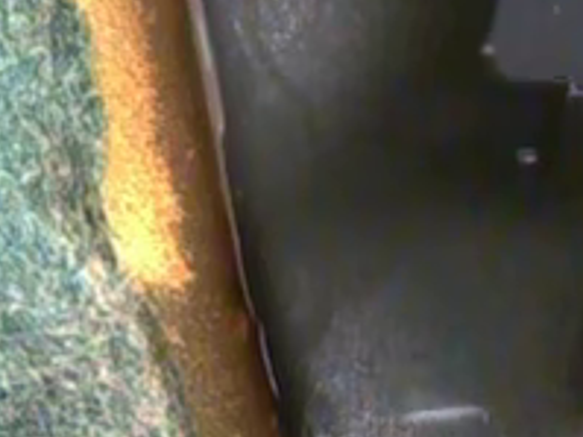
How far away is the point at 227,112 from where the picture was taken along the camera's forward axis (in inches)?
4.01

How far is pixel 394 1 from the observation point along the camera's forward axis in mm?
97

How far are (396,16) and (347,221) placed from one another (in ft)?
0.07

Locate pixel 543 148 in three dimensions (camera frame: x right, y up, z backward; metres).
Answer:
(0.025, 0.007, -0.101)

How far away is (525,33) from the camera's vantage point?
0.319 feet

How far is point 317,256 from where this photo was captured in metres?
0.11

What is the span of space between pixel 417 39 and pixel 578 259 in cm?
2.9

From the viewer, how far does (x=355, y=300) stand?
0.356ft

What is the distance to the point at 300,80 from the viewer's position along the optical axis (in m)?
0.10

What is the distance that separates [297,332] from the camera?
0.11 metres

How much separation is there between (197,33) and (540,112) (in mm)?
36

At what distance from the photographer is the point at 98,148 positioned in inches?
3.24

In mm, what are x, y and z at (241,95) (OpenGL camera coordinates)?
(-6, 13, -101)

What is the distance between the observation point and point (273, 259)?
0.11 meters

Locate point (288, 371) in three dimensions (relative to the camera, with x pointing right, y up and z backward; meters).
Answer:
(-0.001, -0.018, -0.112)
